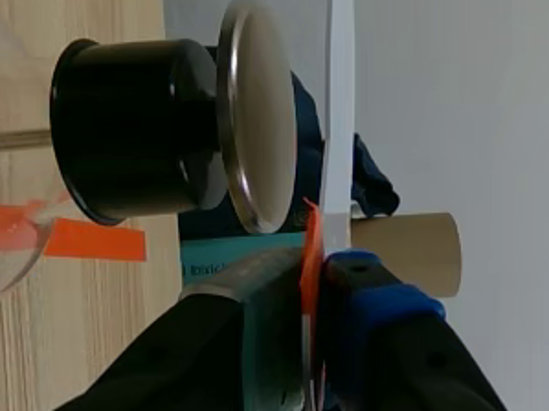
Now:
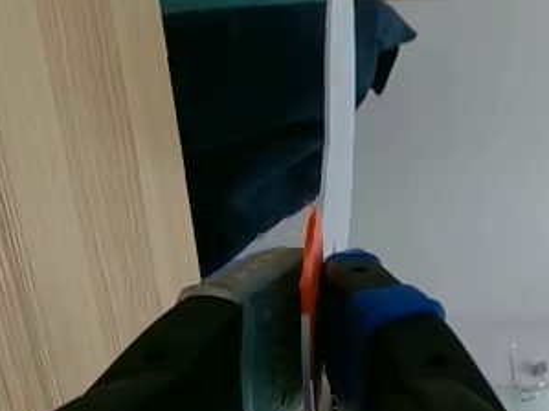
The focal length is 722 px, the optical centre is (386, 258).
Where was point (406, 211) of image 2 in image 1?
out of view
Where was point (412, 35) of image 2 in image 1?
hidden
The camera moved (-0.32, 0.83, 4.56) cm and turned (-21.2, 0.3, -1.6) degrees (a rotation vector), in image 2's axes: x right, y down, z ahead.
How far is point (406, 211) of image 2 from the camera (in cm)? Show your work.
Same point in image 1: out of view, so can't triangulate
Estimated depth: about 186.8 cm
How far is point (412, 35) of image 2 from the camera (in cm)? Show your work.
Same point in image 1: hidden, so can't triangulate
Estimated depth: about 68.3 cm
